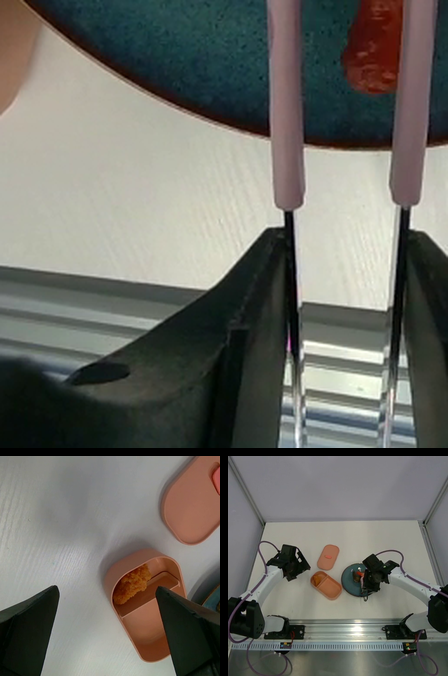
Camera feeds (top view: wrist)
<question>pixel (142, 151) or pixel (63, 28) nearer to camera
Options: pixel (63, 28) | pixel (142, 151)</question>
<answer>pixel (63, 28)</answer>
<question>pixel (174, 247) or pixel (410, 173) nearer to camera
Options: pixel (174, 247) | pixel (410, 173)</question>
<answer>pixel (410, 173)</answer>
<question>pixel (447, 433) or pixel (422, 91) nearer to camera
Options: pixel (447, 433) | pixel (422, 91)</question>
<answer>pixel (447, 433)</answer>
